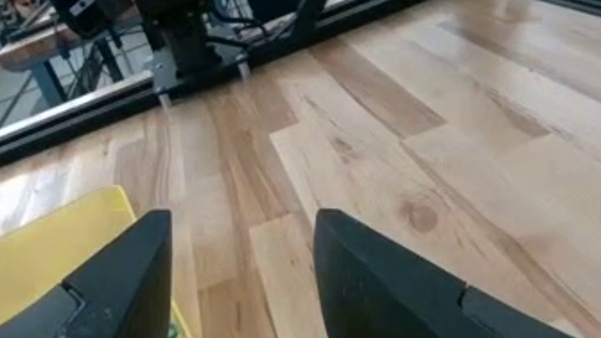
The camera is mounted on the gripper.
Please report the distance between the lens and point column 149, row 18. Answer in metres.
approximately 0.710 metres
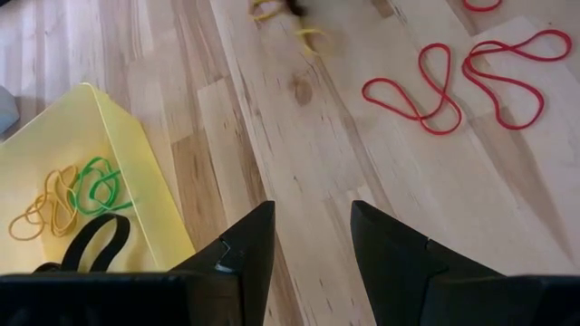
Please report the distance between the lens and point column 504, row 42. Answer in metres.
approximately 0.246 metres
